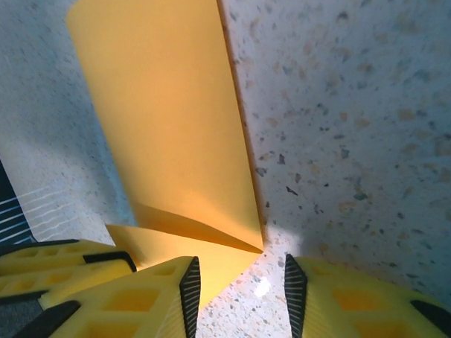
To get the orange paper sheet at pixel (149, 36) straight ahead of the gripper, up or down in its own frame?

up

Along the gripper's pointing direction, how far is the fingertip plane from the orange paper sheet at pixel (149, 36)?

48 mm

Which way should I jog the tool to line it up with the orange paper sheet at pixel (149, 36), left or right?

left

